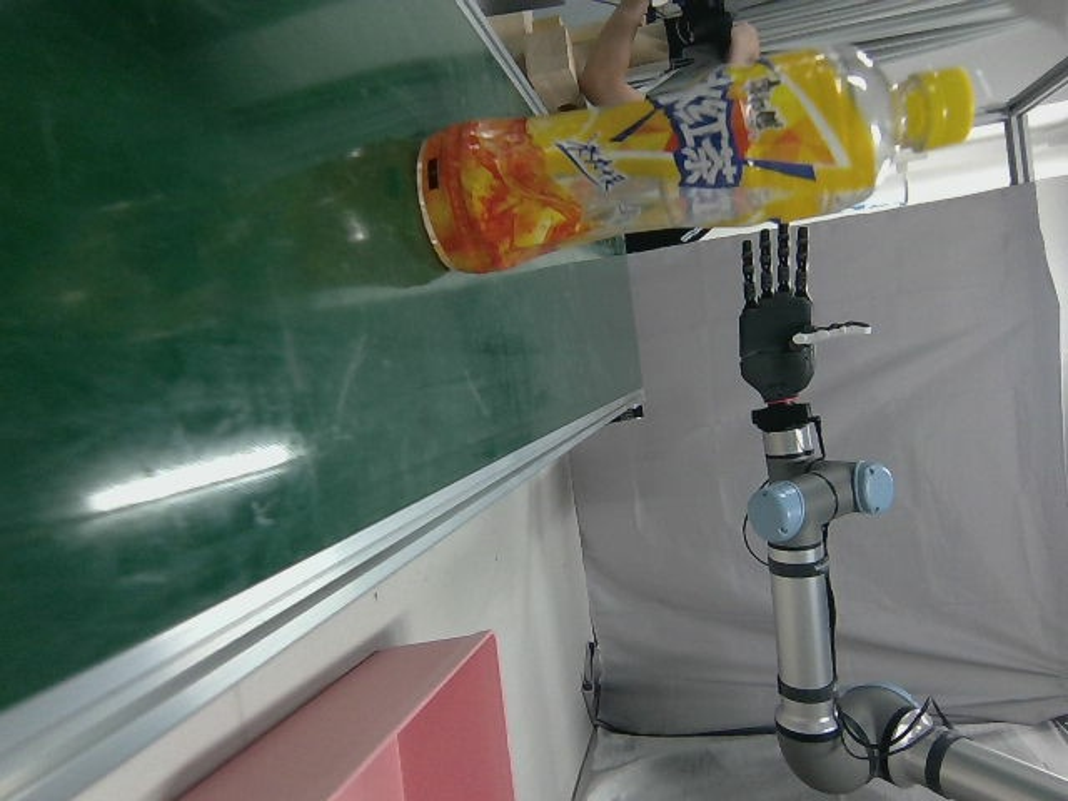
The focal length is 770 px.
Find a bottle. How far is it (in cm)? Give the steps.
Pixel: (668, 169)
Opposite edges: (686, 92), (711, 227)
Apparent size = sqrt((711 - 686)^2 + (227 - 92)^2) = 137 px
True size ≈ 5.7 cm
Depth = focal length * true size / apparent size = 770 * 5.7 / 137 = 32.0 cm
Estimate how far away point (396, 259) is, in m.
0.290
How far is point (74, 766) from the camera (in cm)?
12.8
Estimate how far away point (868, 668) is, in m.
1.503
